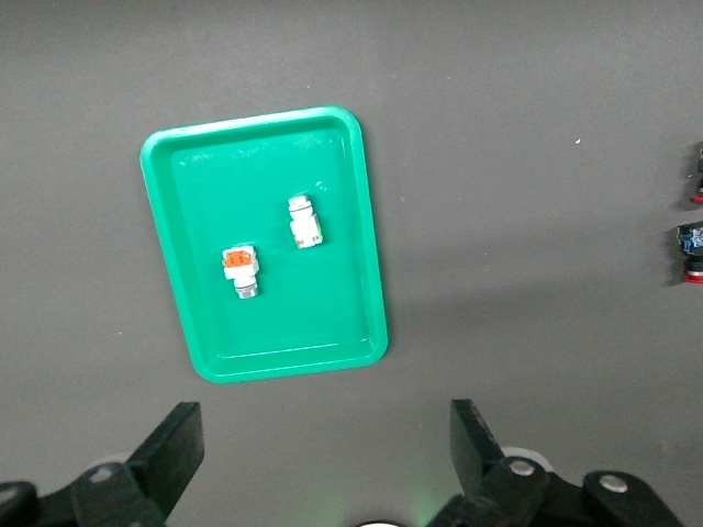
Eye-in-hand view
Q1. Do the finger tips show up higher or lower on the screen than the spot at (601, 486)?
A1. Higher

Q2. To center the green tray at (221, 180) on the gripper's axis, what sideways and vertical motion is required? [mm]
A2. Left by 158mm, up by 139mm

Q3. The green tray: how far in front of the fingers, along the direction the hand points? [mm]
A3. 382mm

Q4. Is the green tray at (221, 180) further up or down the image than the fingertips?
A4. Up

